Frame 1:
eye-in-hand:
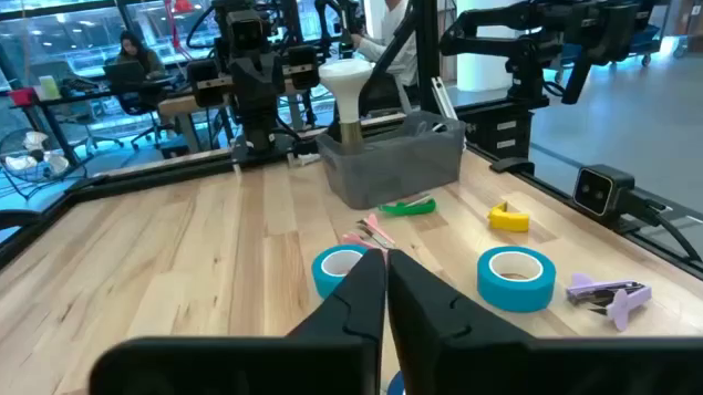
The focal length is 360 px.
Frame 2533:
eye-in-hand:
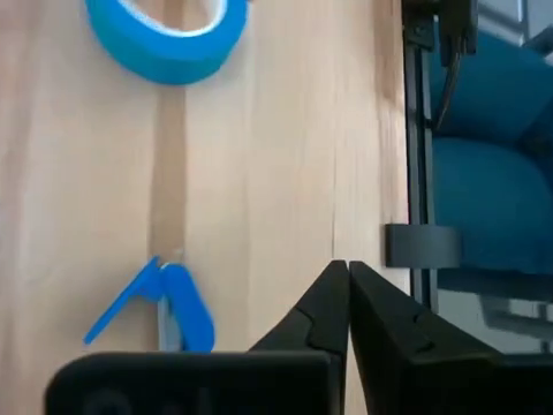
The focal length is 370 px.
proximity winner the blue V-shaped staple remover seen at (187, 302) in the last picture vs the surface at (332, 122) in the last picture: blue V-shaped staple remover seen at (187, 302) in the last picture
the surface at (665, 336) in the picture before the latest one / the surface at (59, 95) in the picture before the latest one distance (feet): 15
